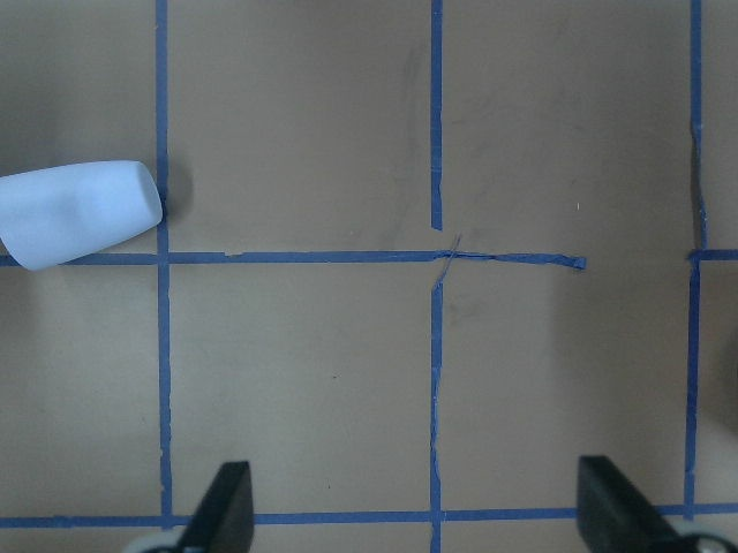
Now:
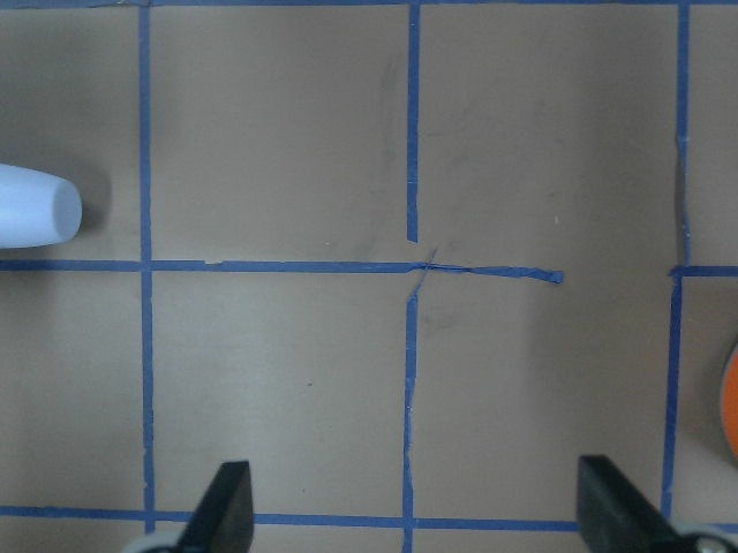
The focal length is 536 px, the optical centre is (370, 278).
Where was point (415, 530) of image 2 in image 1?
[443, 523]
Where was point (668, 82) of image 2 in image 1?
[681, 71]
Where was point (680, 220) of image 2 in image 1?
[697, 205]
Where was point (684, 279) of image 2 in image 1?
[701, 263]
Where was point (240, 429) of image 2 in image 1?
[262, 425]
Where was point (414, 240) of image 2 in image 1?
[439, 228]
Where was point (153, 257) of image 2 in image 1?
[171, 249]
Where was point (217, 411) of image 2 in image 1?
[238, 408]
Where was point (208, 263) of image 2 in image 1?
[227, 254]
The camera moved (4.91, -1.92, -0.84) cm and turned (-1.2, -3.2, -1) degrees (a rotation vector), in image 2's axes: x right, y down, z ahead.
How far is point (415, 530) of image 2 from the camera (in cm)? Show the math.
In image 1: (443, 523)
Lens distortion: small
Corrected for the turn = (443, 523) rotated by (1.2, 3.2, 1) degrees = (469, 513)
Shift in x = 469 − 415 = 54 px
Pixels from centre = 469 − 370 = 99 px
Depth = (focal length × move right − pixels from centre × move ahead) ÷ shift = (536 × 4.91 − 99 × (-0.84)) ÷ 54 = (2631.76 − (-83.16)) ÷ 54 = 2714.92 ÷ 54 = 50.3 cm
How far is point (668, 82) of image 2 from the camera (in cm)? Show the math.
In image 1: (681, 71)
Lens distortion: small
Corrected for the turn = (681, 71) rotated by (1.2, 3.2, 1) degrees = (729, 56)
Shift in x = 729 − 668 = 61 px
Pixels from centre = 729 − 370 = 359 px
Depth = (focal length × move right − pixels from centre × move ahead) ÷ shift = (536 × 4.91 − 359 × (-0.84)) ÷ 61 = (2631.76 − (-301.56)) ÷ 61 = 2933.32 ÷ 61 = 48.1 cm
